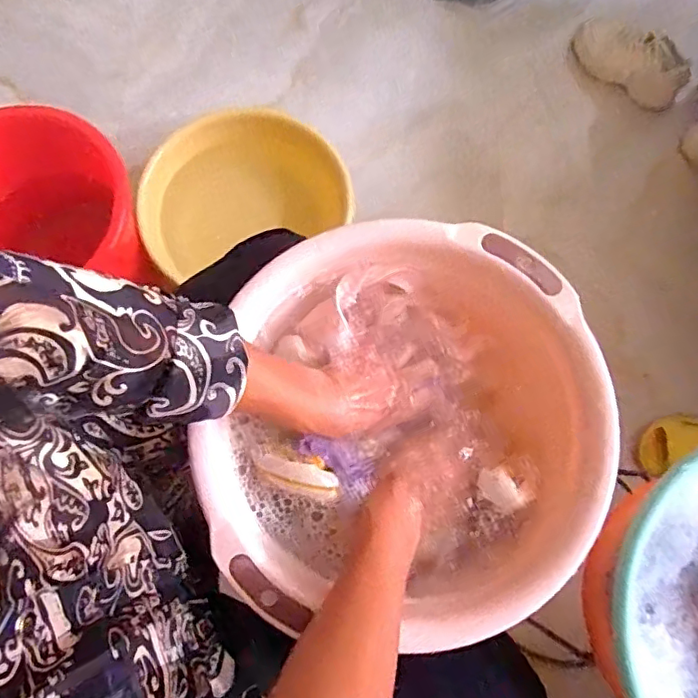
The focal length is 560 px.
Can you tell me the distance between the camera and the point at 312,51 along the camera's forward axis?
123.5 centimetres

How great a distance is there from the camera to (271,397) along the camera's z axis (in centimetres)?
46.5

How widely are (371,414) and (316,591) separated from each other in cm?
16.1

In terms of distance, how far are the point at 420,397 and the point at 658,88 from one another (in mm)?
1070

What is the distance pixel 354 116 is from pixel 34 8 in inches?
27.34

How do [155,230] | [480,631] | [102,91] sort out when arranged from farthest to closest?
1. [102,91]
2. [155,230]
3. [480,631]

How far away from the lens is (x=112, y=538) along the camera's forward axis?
36.6 cm

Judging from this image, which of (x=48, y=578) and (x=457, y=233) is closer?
(x=48, y=578)

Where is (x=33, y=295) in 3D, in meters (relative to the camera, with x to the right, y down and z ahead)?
(-0.169, -0.029, 0.299)

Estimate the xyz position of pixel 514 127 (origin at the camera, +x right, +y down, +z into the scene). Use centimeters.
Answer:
(35.9, -48.1, 121.8)

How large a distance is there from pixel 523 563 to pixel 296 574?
19.7cm

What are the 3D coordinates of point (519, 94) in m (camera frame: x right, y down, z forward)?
(0.373, -0.558, 1.230)

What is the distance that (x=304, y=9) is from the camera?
49.48 inches

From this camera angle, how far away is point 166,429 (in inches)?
21.06

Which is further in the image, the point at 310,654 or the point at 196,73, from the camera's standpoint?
the point at 196,73

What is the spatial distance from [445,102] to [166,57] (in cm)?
61.5

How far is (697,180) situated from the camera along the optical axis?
1.179m

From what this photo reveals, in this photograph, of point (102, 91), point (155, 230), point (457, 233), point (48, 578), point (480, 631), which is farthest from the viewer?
point (102, 91)

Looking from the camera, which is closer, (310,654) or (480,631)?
(310,654)

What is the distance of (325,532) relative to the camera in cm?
51.0

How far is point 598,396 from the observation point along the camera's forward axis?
0.516m

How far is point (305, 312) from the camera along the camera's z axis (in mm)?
554

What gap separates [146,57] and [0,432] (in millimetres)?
1190
